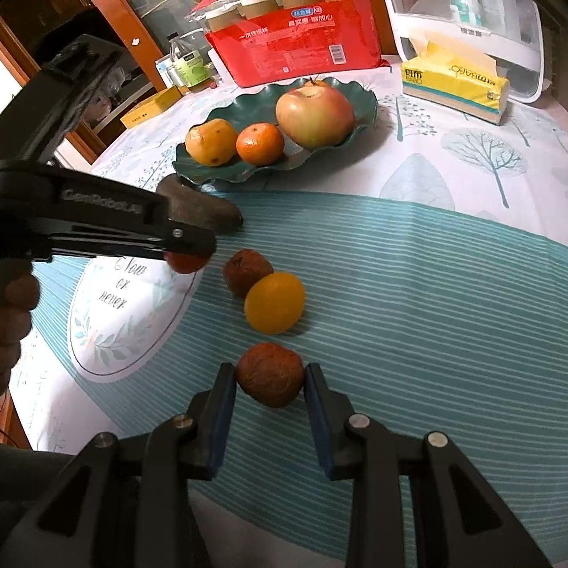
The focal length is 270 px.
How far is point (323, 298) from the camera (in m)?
0.159
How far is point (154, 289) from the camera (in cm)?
21.6
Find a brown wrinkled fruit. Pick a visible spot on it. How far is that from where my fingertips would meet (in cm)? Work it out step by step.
Where the fingertips would meet: at (271, 374), depth ≈ 12.9 cm
Brown wrinkled fruit: at (269, 371), depth ≈ 11.2 cm
Forward = object depth - fingertip depth = 11.2 - 12.9 = -1.7 cm
Right of the fingertips ≈ -0.1 cm
Down from the fingertips ≈ -0.6 cm
Straight-line distance = √(forward² + right² + down²) = √((-1.7)² + (-0.1)² + (-0.6)²) = 1.8 cm
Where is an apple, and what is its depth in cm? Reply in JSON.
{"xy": [313, 115], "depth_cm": 17.3}
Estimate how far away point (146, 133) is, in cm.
48.5
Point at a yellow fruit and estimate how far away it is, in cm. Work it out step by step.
Location: (274, 304)
Edges: (252, 327), (299, 280)
Size in the image = √((299 - 252)² + (327 - 280)²) = 66 px
Actual size ≈ 3.6 cm
Distance = focal length × actual size / size in the image = 270 × 3.6 / 66 = 14.7 cm
